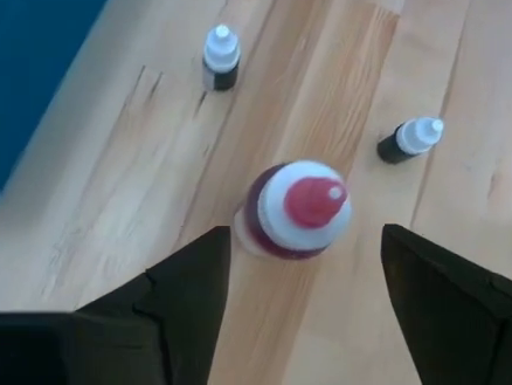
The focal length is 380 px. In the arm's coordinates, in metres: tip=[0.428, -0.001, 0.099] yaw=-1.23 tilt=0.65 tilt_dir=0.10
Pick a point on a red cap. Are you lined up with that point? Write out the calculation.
Red cap: at (317, 193)
Spot straight below the gripper: (305, 246)
Gap right in the picture ≈ 0.002 m
Gap up in the picture ≈ 0.014 m
Picture right, in the arm's axes = (cos(yaw), sin(yaw)) = (cos(-1.23), sin(-1.23)) = (0.334, -0.942)
Picture up, in the arm's axes = (-sin(yaw), cos(yaw)) = (0.942, 0.334)
Move = gap right · picture right + gap up · picture up = 0.002 · (0.334, -0.942) + 0.014 · (0.942, 0.334) = (0.014, 0.003) m
New position = tip + move = (0.428, -0.001) + (0.014, 0.003) = (0.442, 0.002) m
Length of the move = √(0.014² + 0.003²) = 0.014 m
Lined up (within 0.02 m)? 0.014 < 0.02, so yes
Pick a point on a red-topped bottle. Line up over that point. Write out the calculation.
Red-topped bottle: at (291, 220)
Spot straight below the gripper: (305, 246)
Gap right in the picture ≈ -0.005 m
Gap up in the picture ≈ 0.008 m
Picture right, in the arm's axes = (cos(yaw), sin(yaw)) = (cos(-1.23), sin(-1.23)) = (0.334, -0.942)
Picture up, in the arm's axes = (-sin(yaw), cos(yaw)) = (0.942, 0.334)
Move = gap right · picture right + gap up · picture up = -0.005 · (0.334, -0.942) + 0.008 · (0.942, 0.334) = (0.006, 0.007) m
New position = tip + move = (0.428, -0.001) + (0.006, 0.007) = (0.434, 0.006) m
Length of the move = √(0.006² + 0.007²) = 0.009 m
Already lined up (within 0.02 m)? 0.009 < 0.02, so yes
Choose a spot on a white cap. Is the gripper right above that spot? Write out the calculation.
White cap: at (221, 41)
Spot straight below the gripper: (305, 246)
Gap right in the picture ≈ -0.028 m
Gap up in the picture ≈ 0.099 m
Picture right, in the arm's axes = (cos(yaw), sin(yaw)) = (cos(-1.23), sin(-1.23)) = (0.334, -0.942)
Picture up, in the arm's axes = (-sin(yaw), cos(yaw)) = (0.942, 0.334)
Move = gap right · picture right + gap up · picture up = -0.028 · (0.334, -0.942) + 0.099 · (0.942, 0.334) = (0.084, 0.059) m
New position = tip + move = (0.428, -0.001) + (0.084, 0.059) = (0.512, 0.058) m
Length of the move = √(0.084² + 0.059²) = 0.103 m
Lined up (within 0.02 m)? 0.103 ≥ 0.02, so no
